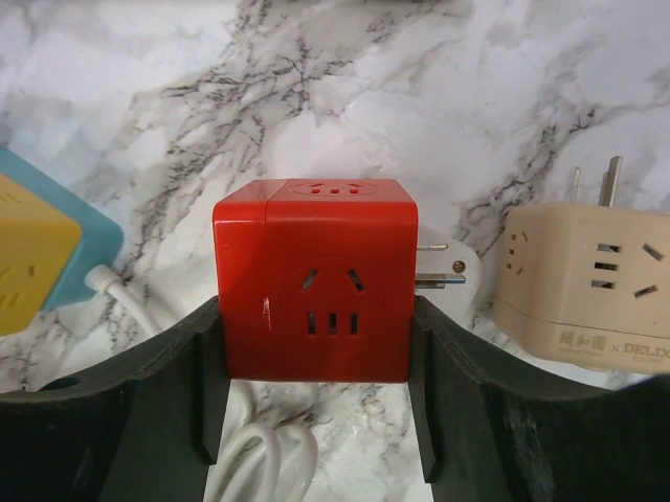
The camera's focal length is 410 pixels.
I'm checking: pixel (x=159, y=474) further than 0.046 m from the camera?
Yes.
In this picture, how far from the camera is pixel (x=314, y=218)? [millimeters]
112 mm or so.
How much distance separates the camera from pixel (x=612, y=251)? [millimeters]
139 mm from the camera.
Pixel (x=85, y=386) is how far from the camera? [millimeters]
72 mm, roughly.
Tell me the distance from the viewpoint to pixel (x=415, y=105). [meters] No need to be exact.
About 0.20 m from the camera.
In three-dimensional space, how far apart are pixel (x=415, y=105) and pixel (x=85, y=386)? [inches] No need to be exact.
Around 7 in, point to point.
